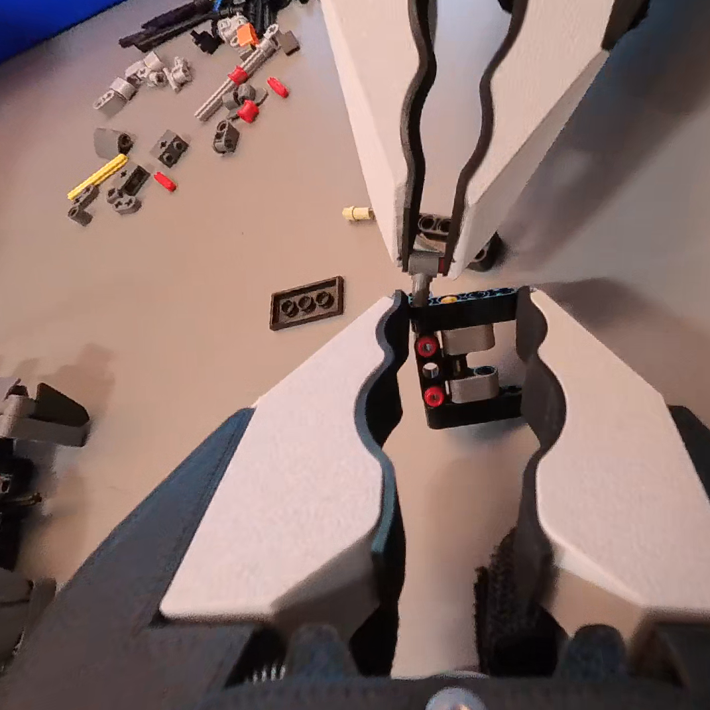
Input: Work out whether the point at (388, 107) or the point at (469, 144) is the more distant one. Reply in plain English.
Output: It's the point at (469, 144).
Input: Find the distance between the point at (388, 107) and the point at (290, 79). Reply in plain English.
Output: Around 180 millimetres.
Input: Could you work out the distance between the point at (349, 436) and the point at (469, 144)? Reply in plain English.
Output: Close to 161 millimetres.
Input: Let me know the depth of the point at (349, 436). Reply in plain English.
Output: Somewhere near 89 millimetres.
